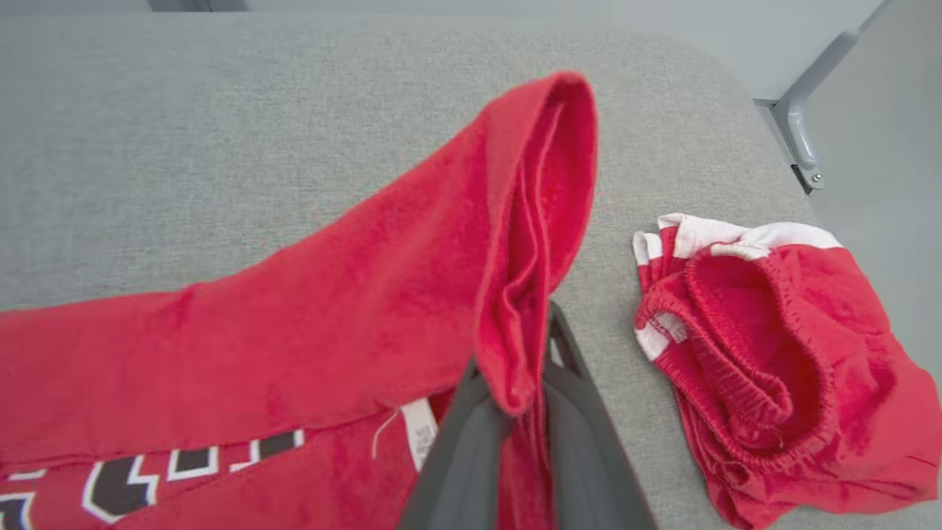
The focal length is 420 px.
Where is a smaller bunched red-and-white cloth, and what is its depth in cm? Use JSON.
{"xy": [782, 366], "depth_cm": 19.4}
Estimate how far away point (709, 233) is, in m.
0.23
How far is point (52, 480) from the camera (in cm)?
14.7
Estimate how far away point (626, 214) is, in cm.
25.4
